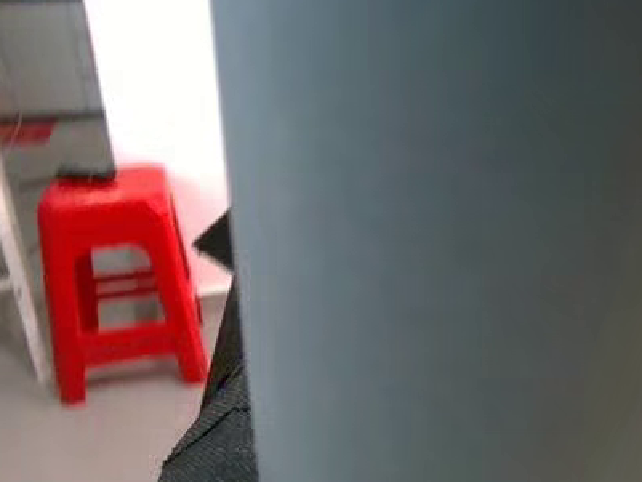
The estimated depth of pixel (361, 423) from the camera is 0.051 metres.
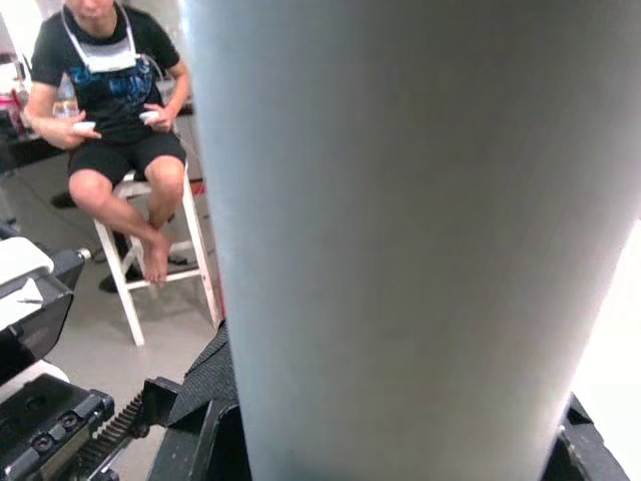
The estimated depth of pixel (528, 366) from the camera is 0.051 metres.
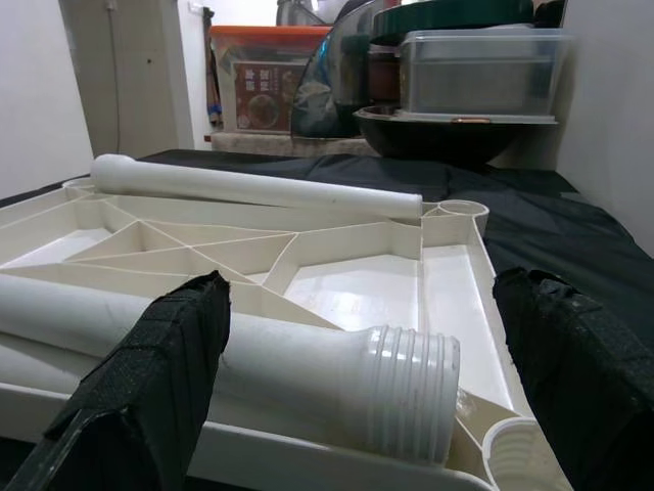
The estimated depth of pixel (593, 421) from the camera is 0.068 metres.
